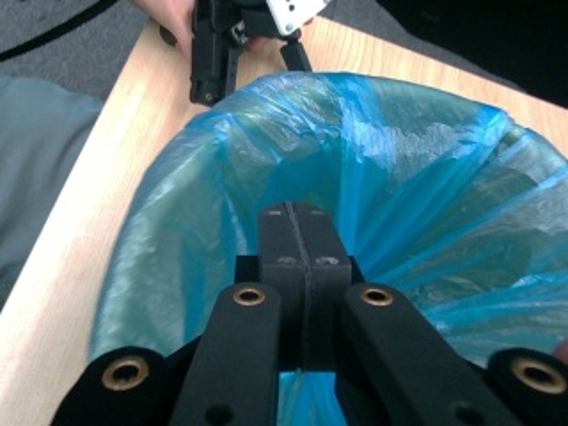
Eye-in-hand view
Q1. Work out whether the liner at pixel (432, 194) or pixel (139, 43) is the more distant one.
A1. pixel (139, 43)

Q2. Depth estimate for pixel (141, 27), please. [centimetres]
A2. 115.9 cm

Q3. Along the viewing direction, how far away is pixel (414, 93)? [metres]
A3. 0.157 m

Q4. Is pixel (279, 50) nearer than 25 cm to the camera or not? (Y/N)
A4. N

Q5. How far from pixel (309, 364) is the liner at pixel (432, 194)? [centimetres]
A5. 11.4 cm

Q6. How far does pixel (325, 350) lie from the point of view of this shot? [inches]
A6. 3.4 in

